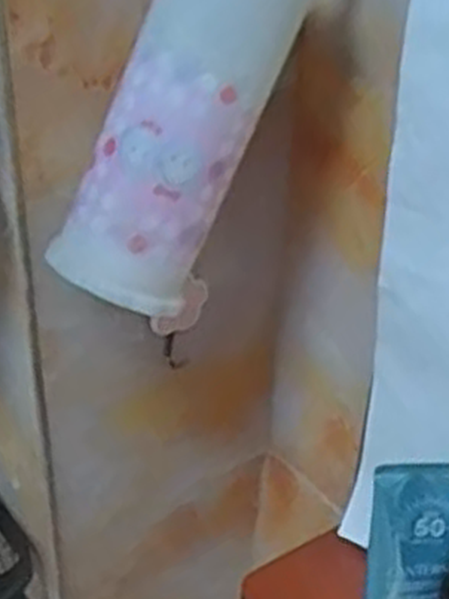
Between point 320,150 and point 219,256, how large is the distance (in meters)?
0.07

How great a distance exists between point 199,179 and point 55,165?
0.07 metres

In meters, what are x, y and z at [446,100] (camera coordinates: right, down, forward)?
(0.082, -0.072, 0.358)

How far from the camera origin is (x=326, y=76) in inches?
18.57

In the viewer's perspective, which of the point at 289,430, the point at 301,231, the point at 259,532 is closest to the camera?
the point at 301,231

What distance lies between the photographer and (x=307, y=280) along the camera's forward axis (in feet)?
1.76

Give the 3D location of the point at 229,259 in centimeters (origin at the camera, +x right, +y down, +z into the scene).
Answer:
(0.3, -2.1, 51.4)

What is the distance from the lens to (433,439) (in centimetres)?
44.4

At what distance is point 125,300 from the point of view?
0.40 m

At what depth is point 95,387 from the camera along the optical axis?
50.4 cm

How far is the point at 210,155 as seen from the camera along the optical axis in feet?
1.29

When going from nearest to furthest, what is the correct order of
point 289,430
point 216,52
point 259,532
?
point 216,52 → point 289,430 → point 259,532

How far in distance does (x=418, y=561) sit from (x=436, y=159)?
0.18 meters

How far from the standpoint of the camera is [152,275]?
15.93 inches

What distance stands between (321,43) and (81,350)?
18.7 cm

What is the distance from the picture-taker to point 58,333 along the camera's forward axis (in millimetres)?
472

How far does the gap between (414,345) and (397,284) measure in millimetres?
30

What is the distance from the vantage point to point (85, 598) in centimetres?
58.1

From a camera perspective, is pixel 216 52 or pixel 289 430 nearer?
pixel 216 52

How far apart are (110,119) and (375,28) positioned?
13.1 centimetres

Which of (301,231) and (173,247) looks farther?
(301,231)

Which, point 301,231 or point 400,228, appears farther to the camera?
point 301,231

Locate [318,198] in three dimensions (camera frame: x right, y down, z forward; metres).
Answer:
(0.049, -0.052, 0.504)
